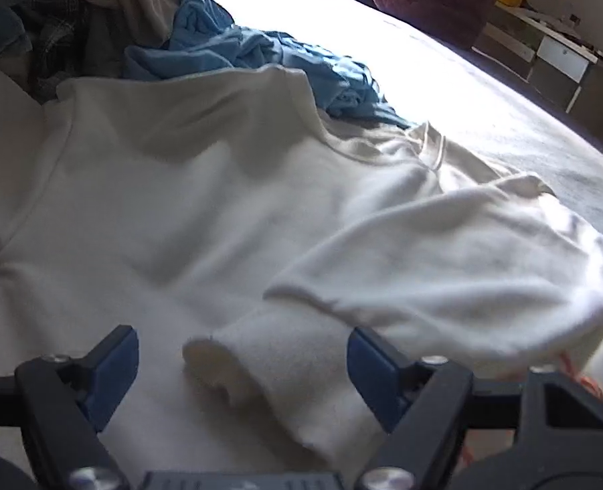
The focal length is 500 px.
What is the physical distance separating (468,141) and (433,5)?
2.836 ft

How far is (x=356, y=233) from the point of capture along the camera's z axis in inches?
11.82

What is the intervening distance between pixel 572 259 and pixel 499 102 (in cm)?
50.1

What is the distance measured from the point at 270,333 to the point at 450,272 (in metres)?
0.159

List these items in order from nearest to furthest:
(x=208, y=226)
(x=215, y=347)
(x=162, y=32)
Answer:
(x=215, y=347) < (x=208, y=226) < (x=162, y=32)

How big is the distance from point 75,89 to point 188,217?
0.127 meters

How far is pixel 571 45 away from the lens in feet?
5.444

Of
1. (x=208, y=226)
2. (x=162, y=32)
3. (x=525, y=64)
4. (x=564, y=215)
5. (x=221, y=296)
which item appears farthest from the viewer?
(x=525, y=64)

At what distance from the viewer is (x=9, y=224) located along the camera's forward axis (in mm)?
204

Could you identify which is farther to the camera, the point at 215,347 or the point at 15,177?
the point at 15,177

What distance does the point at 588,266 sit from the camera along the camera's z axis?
0.396 metres

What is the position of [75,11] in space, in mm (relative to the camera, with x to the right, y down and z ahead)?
(-187, -198, 358)

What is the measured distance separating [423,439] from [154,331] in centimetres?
15.6

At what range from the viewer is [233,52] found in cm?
41.0

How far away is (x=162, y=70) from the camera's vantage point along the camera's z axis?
1.192 feet

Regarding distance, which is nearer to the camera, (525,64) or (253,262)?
(253,262)

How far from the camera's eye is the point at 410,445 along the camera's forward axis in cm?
7.2

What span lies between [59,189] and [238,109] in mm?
161

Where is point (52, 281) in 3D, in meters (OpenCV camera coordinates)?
(-0.107, 0.017, 0.197)

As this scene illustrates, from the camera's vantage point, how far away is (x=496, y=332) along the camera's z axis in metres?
0.264

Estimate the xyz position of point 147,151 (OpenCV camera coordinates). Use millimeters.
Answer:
(-99, -60, 308)

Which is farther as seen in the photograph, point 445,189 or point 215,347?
point 445,189

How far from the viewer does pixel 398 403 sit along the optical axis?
0.113 meters
